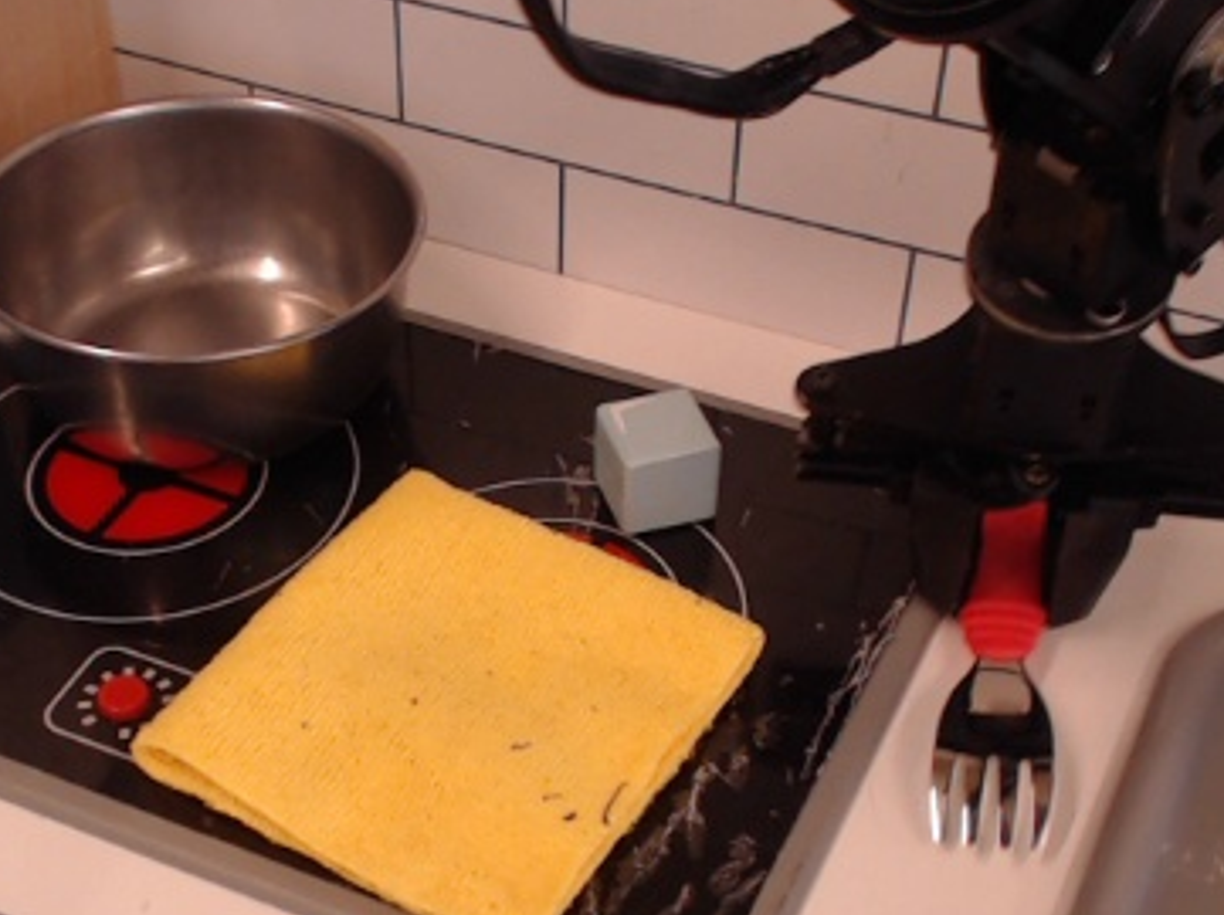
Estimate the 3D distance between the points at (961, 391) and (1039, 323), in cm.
5.0
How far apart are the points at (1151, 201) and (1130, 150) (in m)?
0.010
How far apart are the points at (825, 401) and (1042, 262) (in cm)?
6.6
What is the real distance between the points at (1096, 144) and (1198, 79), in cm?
3.8
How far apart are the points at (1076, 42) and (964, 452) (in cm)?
14.7
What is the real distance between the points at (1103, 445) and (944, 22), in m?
0.166
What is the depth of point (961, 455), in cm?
45.7
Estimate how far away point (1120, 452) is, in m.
0.433
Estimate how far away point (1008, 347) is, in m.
0.410
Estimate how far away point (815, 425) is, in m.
0.457
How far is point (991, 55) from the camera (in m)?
0.368
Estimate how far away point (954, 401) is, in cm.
44.2
